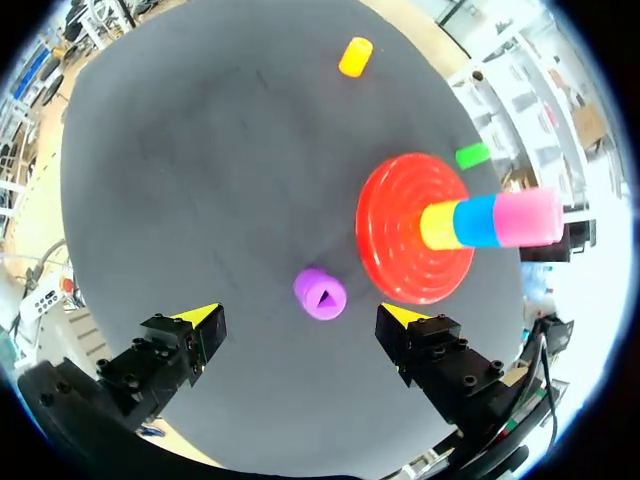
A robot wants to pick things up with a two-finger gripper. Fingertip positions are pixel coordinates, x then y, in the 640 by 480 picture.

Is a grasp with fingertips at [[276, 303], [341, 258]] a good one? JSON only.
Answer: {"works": true}

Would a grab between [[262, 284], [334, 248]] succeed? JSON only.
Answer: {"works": false, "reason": "slips"}

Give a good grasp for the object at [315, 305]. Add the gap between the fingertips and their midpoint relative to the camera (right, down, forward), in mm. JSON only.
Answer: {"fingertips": [[294, 312], [338, 269]], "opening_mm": 53, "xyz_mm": [7, 48, 174]}

